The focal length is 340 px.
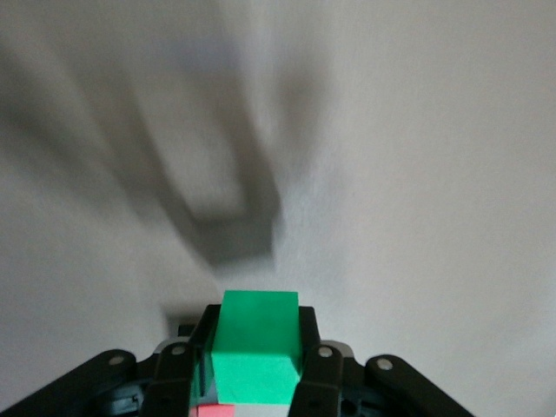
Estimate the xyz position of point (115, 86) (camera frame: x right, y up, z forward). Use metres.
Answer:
(-0.059, 0.045, 0.119)

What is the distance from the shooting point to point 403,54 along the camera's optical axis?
129 millimetres

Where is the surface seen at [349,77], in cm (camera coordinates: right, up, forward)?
(2.7, 5.3, 13.2)

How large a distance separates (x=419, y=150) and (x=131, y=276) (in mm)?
158

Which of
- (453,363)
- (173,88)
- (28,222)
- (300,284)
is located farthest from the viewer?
(453,363)

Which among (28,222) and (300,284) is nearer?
(28,222)

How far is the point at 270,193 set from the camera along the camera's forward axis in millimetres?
159

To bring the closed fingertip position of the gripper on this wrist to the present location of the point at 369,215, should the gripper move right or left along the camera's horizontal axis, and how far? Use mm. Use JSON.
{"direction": "right", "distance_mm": 57}

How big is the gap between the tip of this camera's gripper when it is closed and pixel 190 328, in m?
0.065

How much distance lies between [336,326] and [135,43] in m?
0.202

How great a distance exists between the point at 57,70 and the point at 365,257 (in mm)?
167

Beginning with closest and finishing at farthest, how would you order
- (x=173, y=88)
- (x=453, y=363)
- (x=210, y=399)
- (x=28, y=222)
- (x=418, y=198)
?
(x=173, y=88) < (x=28, y=222) < (x=418, y=198) < (x=210, y=399) < (x=453, y=363)

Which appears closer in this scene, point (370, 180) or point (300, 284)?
point (370, 180)

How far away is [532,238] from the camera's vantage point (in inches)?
8.29

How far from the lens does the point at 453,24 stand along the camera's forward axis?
0.411 feet

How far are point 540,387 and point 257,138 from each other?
17.44 inches

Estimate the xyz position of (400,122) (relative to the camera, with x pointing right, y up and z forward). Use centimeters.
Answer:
(5.2, 4.0, 14.7)

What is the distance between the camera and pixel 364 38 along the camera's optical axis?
0.404 feet

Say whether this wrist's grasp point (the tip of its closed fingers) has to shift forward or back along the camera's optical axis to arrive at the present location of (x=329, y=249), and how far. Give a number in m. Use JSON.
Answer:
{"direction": "forward", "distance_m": 0.024}

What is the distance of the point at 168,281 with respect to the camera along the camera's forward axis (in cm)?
18.3

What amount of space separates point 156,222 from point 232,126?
0.060 meters

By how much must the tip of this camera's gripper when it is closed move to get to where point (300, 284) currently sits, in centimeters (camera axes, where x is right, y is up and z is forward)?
(2.2, 1.9, 3.7)

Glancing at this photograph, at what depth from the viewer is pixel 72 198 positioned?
0.143 metres

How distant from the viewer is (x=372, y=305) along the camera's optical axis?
0.737ft

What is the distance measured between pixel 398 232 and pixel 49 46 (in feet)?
0.573

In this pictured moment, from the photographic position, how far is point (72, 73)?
114 mm

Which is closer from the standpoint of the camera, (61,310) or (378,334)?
(61,310)
